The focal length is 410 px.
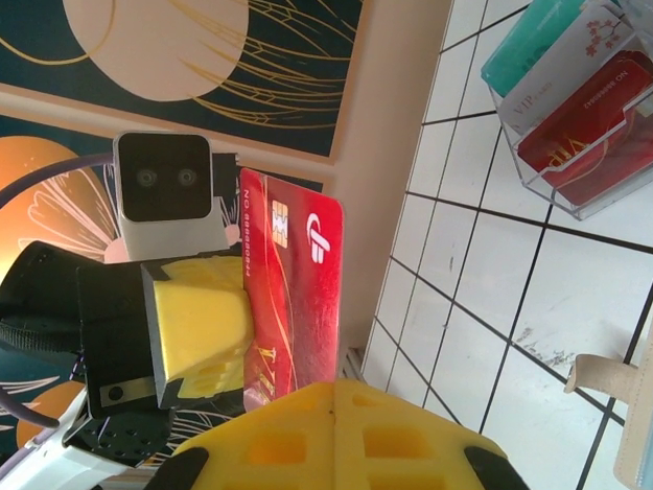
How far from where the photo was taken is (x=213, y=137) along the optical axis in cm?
63.3

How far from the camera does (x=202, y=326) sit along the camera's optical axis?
132 millimetres

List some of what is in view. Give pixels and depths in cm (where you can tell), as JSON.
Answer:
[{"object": "red card", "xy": [587, 126], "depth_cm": 24.7}, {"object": "teal card", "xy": [535, 43], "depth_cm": 27.9}, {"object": "clear plastic stand", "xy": [608, 194]}]

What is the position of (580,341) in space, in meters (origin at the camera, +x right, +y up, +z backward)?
(0.170, -0.064, -0.274)

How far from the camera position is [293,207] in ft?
0.308

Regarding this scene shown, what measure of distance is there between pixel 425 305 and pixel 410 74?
1.238ft

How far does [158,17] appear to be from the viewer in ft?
1.940

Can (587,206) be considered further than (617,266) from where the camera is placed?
Yes

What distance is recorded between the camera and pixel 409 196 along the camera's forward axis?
600 mm

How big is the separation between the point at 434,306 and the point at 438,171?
0.563 ft

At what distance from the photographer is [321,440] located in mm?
65

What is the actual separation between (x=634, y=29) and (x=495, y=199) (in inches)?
7.46

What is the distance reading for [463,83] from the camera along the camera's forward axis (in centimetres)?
50.1

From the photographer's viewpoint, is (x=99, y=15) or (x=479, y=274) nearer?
(x=479, y=274)

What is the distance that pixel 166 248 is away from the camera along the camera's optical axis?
0.200m

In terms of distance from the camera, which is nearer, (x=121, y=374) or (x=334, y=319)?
(x=334, y=319)

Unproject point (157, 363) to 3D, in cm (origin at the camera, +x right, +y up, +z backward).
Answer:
(-6.0, -4.2, -14.4)

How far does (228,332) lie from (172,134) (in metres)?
0.110
